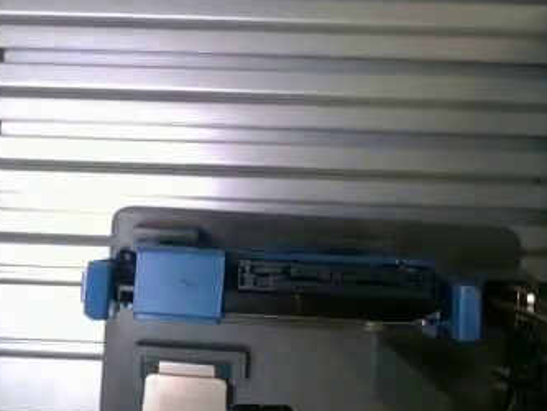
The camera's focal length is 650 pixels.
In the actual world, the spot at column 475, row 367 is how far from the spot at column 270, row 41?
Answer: Best guess: 19.8 cm.
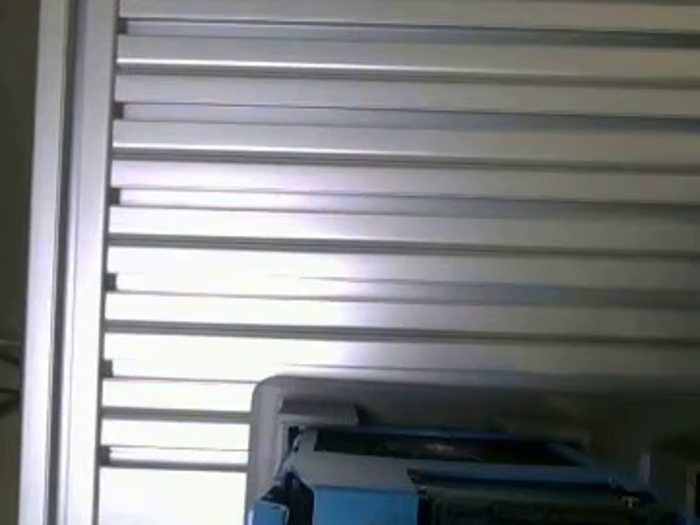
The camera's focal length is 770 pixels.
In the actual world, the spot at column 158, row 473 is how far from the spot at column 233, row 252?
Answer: Best guess: 10.6 cm.
